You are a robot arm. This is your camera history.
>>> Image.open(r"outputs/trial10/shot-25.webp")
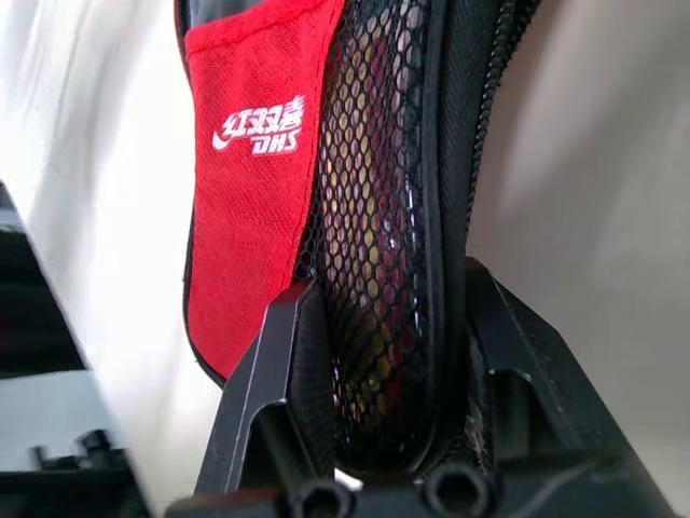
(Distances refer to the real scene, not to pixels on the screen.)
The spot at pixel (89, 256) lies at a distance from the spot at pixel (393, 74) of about 0.201 metres.
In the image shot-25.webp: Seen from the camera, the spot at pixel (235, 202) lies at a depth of 0.125 metres.
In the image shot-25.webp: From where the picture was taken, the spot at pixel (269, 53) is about 0.118 metres away.
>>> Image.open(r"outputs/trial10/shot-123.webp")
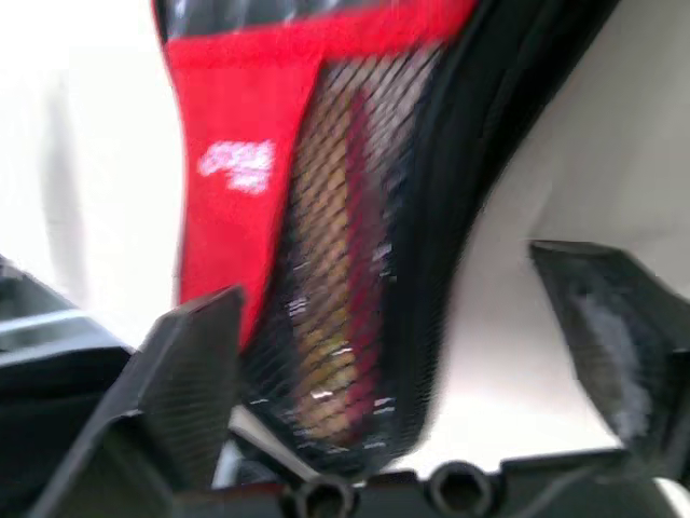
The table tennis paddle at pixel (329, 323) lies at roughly 0.113 metres from the camera.
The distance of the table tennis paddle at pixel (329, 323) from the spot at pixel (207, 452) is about 0.048 metres.
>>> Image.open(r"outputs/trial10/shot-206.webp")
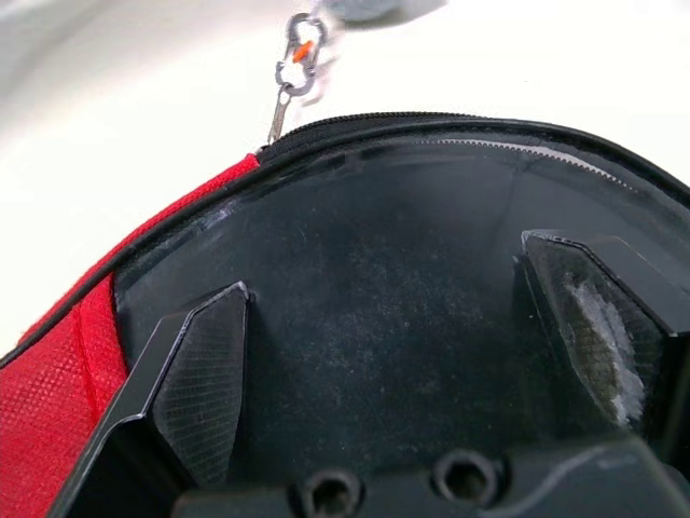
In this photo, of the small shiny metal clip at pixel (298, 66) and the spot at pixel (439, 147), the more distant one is the small shiny metal clip at pixel (298, 66).
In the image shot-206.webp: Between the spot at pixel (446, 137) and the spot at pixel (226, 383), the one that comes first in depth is the spot at pixel (226, 383).
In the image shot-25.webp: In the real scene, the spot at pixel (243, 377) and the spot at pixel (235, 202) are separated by 0.070 metres, point to point.
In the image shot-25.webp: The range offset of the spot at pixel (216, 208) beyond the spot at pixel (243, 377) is 0.065 metres.
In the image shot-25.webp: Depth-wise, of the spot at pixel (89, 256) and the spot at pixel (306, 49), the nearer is the spot at pixel (306, 49).
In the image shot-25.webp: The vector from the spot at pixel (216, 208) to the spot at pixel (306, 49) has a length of 0.054 metres.
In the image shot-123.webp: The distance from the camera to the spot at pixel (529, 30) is 0.084 metres.
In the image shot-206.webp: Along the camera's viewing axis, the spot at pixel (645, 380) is 0.062 metres out.
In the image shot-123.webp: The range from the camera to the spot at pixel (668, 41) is 0.081 metres.
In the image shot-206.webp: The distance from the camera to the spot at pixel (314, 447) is 0.092 metres.
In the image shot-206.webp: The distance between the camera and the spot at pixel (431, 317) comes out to 0.099 metres.
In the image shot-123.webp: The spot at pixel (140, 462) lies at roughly 0.062 metres from the camera.
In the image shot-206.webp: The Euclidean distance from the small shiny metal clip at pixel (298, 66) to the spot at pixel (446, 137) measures 0.062 metres.
